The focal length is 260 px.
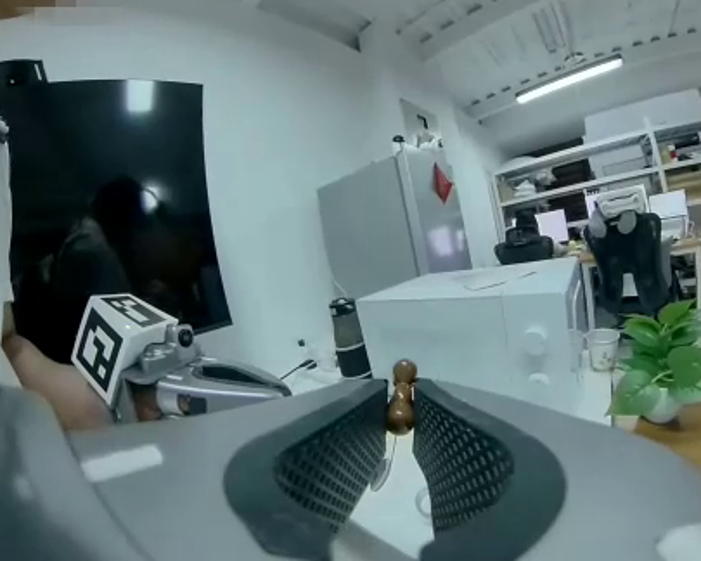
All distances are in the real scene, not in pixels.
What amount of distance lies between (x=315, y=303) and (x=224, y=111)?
3.354 ft

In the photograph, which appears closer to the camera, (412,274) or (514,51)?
(412,274)

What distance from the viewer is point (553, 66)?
1885 mm

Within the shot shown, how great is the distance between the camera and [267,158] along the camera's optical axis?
119.2cm

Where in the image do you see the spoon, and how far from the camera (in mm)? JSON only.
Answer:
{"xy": [402, 400], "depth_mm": 106}

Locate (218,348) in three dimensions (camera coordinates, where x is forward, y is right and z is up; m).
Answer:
(1.041, -0.538, -0.279)

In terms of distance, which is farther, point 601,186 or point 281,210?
point 601,186

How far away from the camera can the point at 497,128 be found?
3.174m

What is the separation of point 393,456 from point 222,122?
1386mm

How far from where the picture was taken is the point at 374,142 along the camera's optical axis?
1.618m

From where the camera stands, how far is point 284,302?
1229 millimetres

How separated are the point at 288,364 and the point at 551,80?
3311mm

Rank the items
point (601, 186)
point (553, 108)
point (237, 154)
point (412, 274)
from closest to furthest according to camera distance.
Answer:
point (412, 274), point (237, 154), point (601, 186), point (553, 108)

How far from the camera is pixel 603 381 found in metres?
0.367

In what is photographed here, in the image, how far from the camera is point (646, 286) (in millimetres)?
990

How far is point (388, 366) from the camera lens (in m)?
0.602

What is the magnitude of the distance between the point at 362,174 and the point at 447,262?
1.759ft

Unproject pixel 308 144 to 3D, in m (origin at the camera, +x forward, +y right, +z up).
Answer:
(1.327, -0.246, 0.728)
